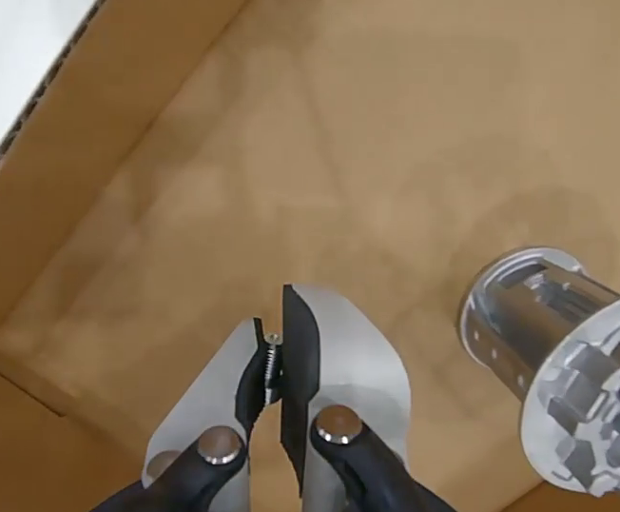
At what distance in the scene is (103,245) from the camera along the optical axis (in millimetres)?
138

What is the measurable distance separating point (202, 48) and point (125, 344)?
95 mm

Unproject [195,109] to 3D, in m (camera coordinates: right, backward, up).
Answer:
(-0.033, -0.129, 0.039)

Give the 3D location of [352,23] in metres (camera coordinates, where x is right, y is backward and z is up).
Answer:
(0.011, -0.128, 0.061)

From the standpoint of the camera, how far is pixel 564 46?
0.135m

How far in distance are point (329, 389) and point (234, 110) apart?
3.21 inches

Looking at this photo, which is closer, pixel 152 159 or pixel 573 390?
pixel 573 390

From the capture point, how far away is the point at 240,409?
0.311 feet

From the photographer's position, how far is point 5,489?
0.122 metres

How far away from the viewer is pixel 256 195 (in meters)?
0.143

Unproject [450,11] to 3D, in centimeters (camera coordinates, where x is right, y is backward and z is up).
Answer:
(3.8, -13.0, 6.6)

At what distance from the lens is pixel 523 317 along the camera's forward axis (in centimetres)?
13.0

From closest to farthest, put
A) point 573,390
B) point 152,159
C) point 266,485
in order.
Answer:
point 573,390
point 152,159
point 266,485

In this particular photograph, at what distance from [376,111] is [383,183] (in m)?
0.021

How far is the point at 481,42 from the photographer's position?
5.24 inches

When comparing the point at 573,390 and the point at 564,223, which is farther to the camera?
the point at 564,223

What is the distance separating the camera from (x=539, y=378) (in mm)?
107

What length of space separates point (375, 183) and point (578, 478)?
0.098 m

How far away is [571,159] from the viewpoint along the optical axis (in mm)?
145

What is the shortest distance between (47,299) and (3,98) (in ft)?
0.198

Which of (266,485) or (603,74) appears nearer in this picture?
(603,74)

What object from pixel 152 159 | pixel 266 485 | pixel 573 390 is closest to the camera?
pixel 573 390

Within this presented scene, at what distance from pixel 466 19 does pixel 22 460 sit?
185 mm
